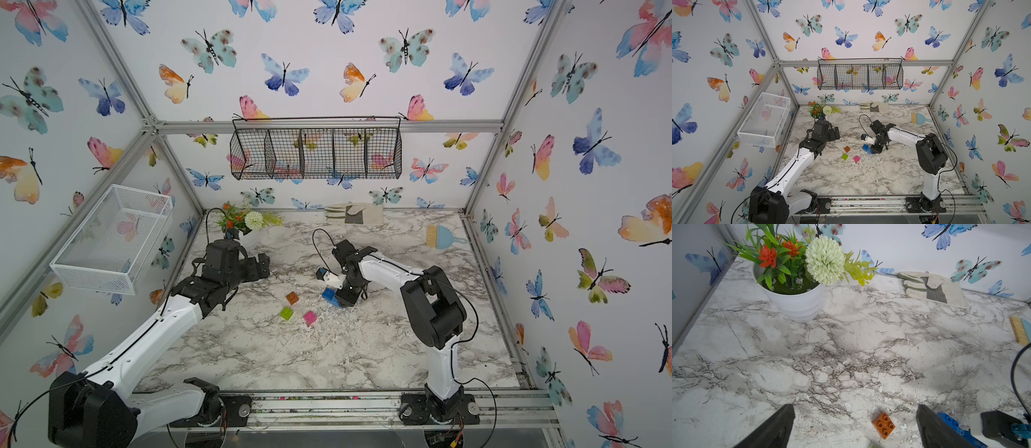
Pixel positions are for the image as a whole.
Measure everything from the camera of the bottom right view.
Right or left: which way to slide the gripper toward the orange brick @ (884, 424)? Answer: right
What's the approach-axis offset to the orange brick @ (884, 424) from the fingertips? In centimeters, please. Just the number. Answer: 8.4
